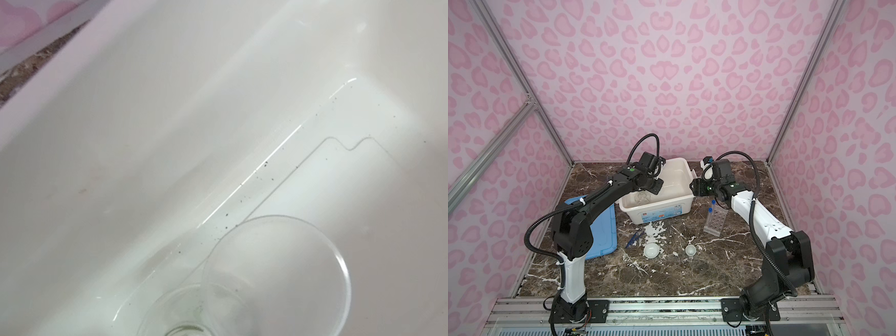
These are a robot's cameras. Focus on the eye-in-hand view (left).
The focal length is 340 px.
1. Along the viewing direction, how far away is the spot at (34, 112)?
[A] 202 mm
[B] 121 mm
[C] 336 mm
B
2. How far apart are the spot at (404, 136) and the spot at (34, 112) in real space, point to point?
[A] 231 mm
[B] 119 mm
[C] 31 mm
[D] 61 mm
A
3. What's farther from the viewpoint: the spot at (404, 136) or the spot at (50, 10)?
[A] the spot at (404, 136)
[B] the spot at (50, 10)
B
